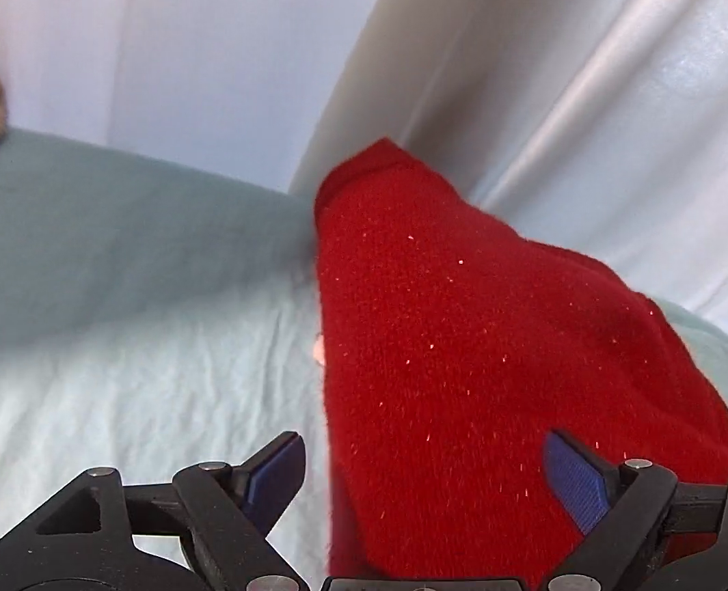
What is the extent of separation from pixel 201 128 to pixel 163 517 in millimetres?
369

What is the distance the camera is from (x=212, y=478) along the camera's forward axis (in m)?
0.095

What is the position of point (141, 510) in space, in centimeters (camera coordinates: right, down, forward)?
(-4.3, 4.0, 8.5)

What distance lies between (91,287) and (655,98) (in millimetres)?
441

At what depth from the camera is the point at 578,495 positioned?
0.105 meters

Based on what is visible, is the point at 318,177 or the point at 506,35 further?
the point at 318,177

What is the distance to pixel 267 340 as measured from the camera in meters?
0.291

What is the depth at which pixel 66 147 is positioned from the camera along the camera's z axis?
355 mm

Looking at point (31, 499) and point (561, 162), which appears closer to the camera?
point (31, 499)

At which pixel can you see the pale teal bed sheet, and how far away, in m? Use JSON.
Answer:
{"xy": [80, 290], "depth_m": 0.270}

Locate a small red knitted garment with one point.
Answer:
[476, 358]

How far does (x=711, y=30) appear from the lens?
1.013 ft

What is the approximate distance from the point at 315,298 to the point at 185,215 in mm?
112

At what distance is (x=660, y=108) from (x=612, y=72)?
64mm

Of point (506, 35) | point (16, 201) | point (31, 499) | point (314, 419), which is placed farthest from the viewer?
point (506, 35)

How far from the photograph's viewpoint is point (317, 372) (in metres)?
0.286

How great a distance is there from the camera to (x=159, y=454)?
0.720ft

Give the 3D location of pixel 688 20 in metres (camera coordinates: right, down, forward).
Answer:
(0.248, -0.224, 0.305)

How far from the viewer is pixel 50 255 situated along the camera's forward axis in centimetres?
27.9
